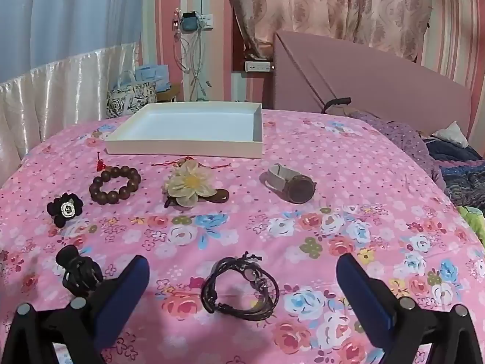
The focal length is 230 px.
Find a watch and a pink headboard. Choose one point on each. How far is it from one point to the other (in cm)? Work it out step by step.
Watch: pixel (297, 188), depth ≈ 31.2 cm
Pink headboard: pixel (315, 70), depth ≈ 110.8 cm
Difference across the image ≈ 74.6 cm
Depth difference = 110.8 − 31.2 = 79.6 cm
Straight-line distance = √(difference across the image² + depth difference²) = √(74.6² + 79.6²) = 109.1 cm
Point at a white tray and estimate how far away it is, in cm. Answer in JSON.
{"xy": [195, 128], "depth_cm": 51.6}
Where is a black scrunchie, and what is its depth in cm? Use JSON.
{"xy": [63, 208], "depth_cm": 25.7}
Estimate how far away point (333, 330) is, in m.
0.169
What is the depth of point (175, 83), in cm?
121.5
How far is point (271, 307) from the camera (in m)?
0.188
